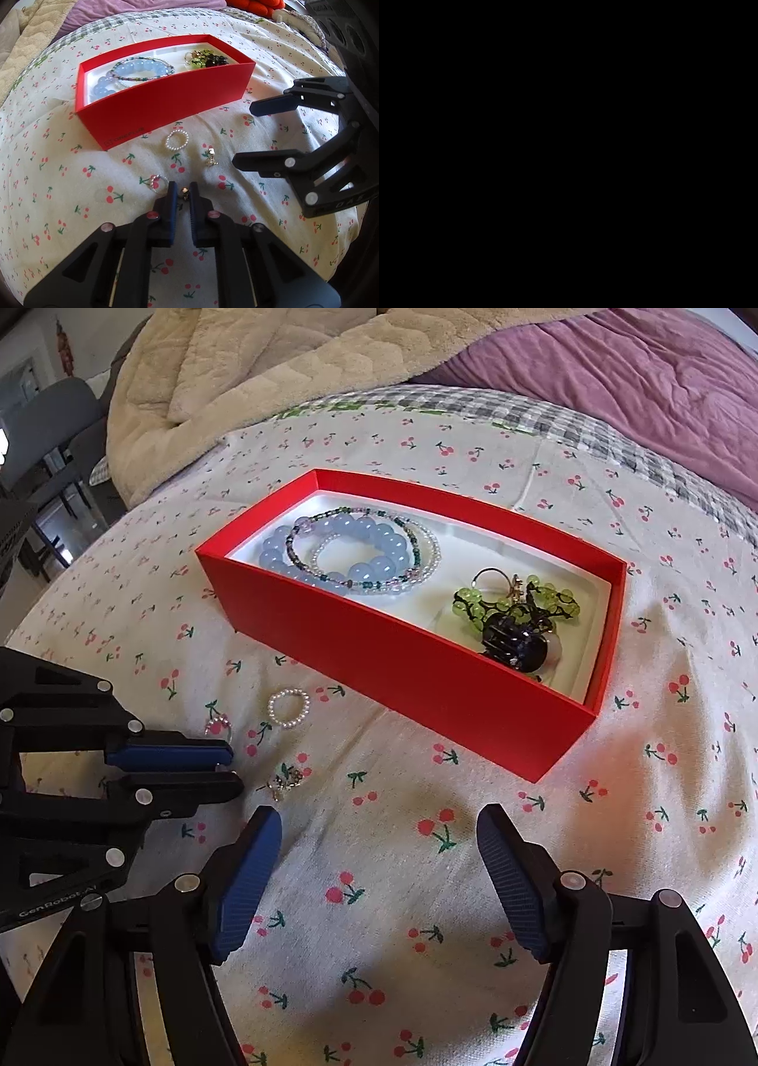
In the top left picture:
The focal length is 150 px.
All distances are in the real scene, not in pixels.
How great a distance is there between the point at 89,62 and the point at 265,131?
0.713 feet

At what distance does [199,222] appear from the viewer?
0.077 m

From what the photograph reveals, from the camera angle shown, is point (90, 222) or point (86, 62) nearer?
point (90, 222)

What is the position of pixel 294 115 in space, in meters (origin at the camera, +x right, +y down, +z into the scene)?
(0.133, -0.047, 0.148)

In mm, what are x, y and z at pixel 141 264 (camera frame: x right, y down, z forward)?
(-18, 45, 45)

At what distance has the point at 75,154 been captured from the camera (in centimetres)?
11.1

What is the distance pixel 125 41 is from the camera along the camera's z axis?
0.220m

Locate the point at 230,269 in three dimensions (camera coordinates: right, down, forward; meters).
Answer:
(0.017, 0.045, 0.043)

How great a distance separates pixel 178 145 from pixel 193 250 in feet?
0.303

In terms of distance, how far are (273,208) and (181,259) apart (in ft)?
0.299

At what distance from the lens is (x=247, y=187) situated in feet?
0.405

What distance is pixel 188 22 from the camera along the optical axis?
0.265 meters

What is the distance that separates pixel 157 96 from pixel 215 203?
0.099 meters

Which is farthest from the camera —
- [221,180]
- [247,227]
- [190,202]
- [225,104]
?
[225,104]

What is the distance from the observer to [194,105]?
142 millimetres

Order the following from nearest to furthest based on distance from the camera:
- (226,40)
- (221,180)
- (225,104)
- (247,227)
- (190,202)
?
1. (247,227)
2. (190,202)
3. (221,180)
4. (225,104)
5. (226,40)

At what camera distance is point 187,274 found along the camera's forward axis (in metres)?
0.085

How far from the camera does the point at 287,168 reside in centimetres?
7.7

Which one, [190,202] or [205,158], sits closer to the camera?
[190,202]

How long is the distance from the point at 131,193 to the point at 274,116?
7.13 inches

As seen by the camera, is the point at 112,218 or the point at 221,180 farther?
the point at 221,180

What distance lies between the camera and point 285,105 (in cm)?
12.4

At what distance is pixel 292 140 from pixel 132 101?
0.570 feet
